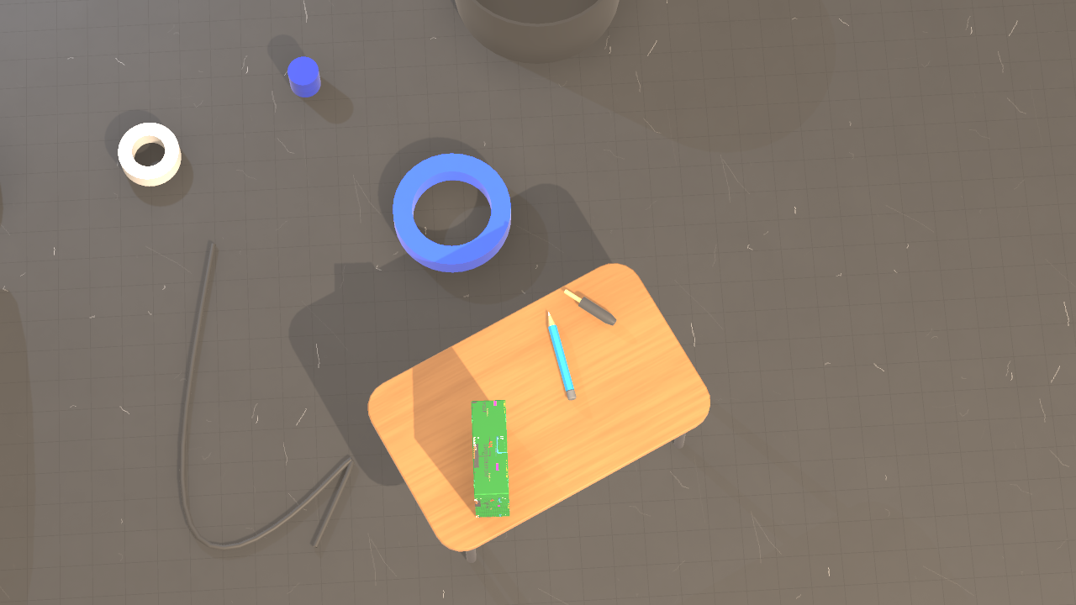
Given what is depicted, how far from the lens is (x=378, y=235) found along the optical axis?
270.3 centimetres

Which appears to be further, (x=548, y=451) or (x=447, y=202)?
(x=447, y=202)

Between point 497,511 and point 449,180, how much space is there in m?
0.390

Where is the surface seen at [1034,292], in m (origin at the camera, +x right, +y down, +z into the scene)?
(0.473, -0.009, 2.684)

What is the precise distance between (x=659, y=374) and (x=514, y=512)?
0.600 feet

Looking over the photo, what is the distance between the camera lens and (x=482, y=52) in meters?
2.762

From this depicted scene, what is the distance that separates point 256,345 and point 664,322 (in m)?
0.399

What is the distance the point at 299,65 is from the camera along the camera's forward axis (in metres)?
2.724

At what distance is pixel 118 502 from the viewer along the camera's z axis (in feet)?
8.595

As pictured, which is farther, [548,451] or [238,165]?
[238,165]

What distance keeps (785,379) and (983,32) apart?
41.1 cm

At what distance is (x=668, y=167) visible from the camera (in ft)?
8.938

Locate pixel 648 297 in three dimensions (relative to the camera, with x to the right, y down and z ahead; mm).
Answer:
(101, -5, 2561)

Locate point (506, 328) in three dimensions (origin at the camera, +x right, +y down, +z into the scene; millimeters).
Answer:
(-29, 23, 2552)

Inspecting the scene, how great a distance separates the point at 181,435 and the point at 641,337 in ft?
1.462

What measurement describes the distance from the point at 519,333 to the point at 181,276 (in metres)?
0.356

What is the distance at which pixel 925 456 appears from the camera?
2633 mm

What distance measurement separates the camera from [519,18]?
277.0cm

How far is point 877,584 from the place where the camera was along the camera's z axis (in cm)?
259.5

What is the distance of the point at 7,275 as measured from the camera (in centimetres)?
269.0
